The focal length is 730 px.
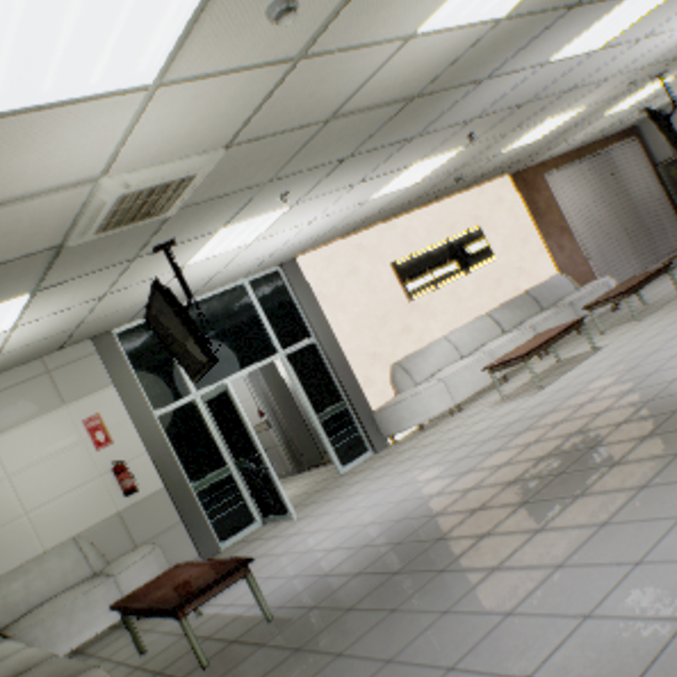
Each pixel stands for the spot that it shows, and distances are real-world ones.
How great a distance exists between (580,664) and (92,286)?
5319 millimetres

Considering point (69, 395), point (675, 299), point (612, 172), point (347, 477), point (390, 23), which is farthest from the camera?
point (612, 172)

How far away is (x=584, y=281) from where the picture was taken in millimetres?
15542

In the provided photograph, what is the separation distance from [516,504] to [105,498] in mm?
5318

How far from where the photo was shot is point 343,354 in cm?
1147

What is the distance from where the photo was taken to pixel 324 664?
437 cm

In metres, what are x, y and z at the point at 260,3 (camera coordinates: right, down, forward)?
(-0.38, -1.56, 3.49)

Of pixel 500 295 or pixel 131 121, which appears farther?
pixel 500 295

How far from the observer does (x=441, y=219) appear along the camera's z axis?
44.9 feet

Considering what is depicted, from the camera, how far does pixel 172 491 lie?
9284 millimetres

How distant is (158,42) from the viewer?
332 centimetres

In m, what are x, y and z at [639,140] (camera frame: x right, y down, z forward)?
(6.99, -4.63, 18.35)

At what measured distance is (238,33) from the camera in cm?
364

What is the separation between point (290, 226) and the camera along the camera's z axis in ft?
29.4

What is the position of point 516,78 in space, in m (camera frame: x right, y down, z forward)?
(1.71, -2.55, 7.59)

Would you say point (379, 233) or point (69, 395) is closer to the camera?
point (69, 395)

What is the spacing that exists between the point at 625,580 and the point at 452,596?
113cm

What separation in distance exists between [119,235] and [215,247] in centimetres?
221

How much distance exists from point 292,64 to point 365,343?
7661 millimetres

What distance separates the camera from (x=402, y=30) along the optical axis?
4.76 meters

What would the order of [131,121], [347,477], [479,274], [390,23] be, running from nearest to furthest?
[131,121] < [390,23] < [347,477] < [479,274]

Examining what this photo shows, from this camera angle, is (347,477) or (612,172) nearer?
(347,477)

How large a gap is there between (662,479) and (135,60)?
4.01 m
